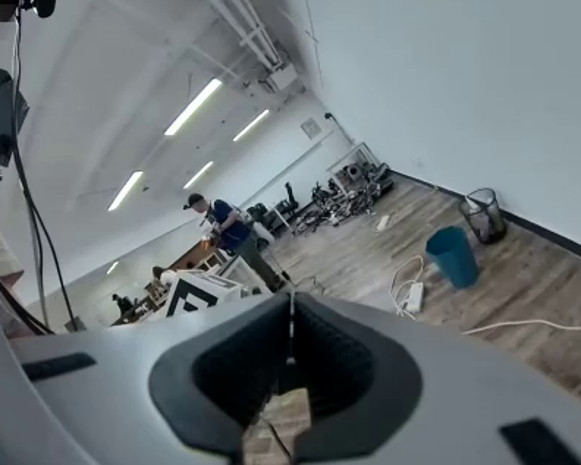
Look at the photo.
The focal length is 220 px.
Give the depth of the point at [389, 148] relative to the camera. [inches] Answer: 108.5 inches
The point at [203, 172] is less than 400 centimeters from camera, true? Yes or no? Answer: no
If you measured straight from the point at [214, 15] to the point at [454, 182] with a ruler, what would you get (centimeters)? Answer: 367.1 centimeters
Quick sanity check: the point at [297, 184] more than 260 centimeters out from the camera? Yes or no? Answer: yes
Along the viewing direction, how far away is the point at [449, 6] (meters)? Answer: 0.420 meters
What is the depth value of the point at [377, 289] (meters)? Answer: 1.696 meters
